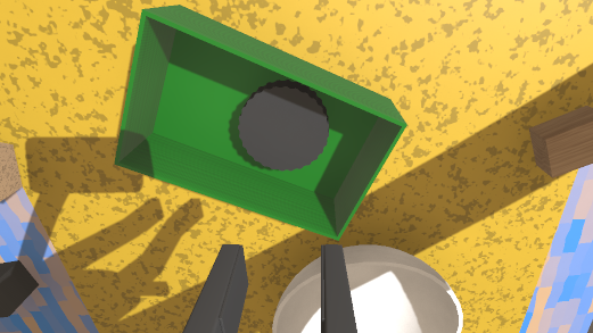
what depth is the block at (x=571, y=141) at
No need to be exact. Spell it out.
nineteen centimetres

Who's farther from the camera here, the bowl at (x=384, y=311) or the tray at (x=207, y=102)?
the bowl

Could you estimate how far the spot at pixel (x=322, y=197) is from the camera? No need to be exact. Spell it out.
twenty-four centimetres

